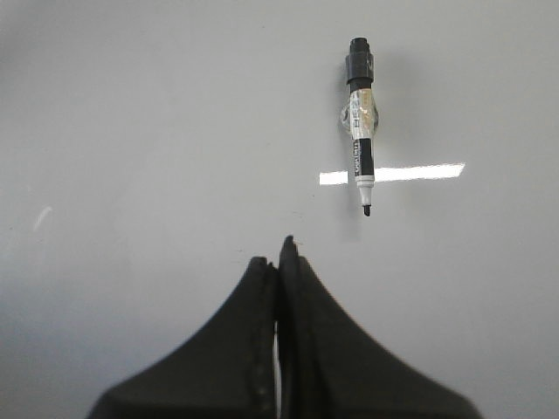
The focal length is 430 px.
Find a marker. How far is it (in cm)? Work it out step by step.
Pixel: (363, 118)
Edge pixels: (359, 37), (367, 215)
Size in the image = √((367 − 359)² + (215 − 37)²) = 178 px
Real size ≈ 13.7 cm
Depth = focal length × real size ÷ size in the image = 430 × 13.7 ÷ 178 = 33.1 cm
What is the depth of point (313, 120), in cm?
35.4
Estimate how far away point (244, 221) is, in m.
0.352
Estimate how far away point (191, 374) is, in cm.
6.3
